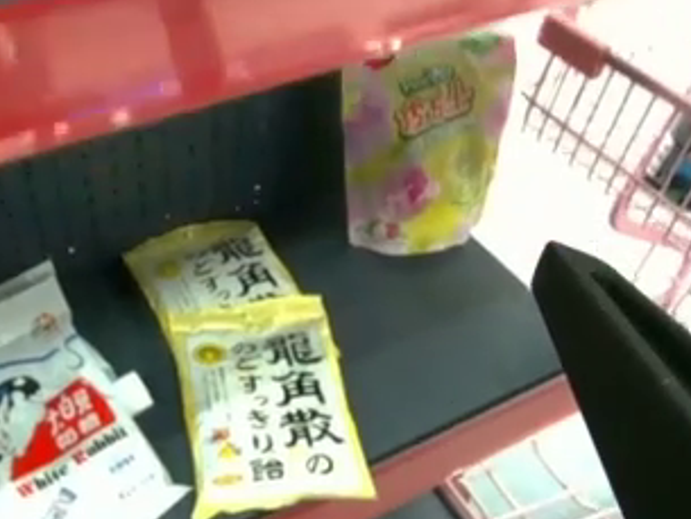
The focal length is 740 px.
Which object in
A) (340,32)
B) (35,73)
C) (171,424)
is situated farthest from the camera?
(171,424)

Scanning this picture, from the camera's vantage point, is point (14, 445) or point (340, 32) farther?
point (14, 445)

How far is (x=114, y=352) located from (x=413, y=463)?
0.258 metres

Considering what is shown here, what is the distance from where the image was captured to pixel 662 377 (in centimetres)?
10.3

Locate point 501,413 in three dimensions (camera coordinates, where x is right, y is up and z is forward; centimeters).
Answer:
(12.3, -12.7, 63.0)

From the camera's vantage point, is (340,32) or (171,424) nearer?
(340,32)

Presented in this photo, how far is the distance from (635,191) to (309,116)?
0.950ft

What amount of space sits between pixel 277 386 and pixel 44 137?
0.397 m

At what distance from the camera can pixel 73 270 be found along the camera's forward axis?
652 millimetres

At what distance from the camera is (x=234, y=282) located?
653 mm

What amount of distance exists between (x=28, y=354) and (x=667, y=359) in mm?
509

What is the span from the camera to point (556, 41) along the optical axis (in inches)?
26.00

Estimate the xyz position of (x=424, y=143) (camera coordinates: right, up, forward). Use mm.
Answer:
(66, 101, 688)

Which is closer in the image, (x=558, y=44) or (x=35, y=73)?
(x=35, y=73)

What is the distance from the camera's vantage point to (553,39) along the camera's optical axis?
660 mm

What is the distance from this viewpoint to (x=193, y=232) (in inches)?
27.33

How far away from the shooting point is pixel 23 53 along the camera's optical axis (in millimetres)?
195

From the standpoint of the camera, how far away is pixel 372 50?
0.253m

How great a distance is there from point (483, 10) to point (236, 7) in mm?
94

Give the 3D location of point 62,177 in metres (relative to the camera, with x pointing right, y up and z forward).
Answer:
(-0.233, 0.068, 0.584)

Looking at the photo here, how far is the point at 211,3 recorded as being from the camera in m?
0.221

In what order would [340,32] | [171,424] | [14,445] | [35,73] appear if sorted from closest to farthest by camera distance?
1. [35,73]
2. [340,32]
3. [14,445]
4. [171,424]

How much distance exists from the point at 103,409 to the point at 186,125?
0.254 meters
